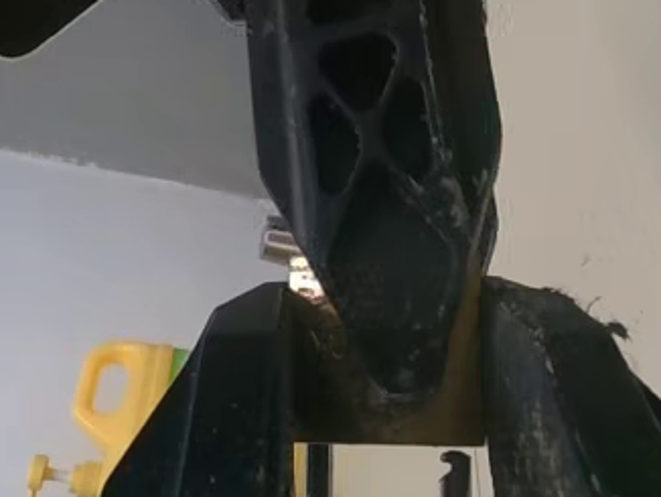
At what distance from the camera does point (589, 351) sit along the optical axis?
7.3 centimetres

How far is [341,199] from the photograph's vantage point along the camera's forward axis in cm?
8.3

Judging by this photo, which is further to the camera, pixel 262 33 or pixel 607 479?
pixel 262 33

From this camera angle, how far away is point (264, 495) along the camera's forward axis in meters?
0.063

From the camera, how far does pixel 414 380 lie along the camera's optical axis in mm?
84

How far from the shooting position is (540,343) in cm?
7.4

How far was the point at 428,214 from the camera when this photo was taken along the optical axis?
8.4 centimetres

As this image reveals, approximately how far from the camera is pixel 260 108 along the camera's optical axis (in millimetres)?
90

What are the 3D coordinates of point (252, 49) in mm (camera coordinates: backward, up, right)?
(-95, 24, -9)

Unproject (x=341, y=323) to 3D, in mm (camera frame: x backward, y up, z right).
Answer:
(-88, -8, 1)

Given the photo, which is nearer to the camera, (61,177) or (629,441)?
(629,441)

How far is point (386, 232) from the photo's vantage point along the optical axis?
8.4cm

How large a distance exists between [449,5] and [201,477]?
0.187ft

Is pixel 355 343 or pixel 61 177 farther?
pixel 61 177

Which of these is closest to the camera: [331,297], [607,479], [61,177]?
[607,479]

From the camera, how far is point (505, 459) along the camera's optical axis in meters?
0.082

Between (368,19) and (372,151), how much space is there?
0.015m

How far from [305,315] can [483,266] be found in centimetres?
2.2

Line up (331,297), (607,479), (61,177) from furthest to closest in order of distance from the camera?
(61,177) > (331,297) > (607,479)

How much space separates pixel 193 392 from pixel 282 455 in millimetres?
10

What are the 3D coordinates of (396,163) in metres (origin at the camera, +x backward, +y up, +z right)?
(-0.085, 0.009, 0.007)

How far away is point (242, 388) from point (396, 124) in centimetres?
3.3
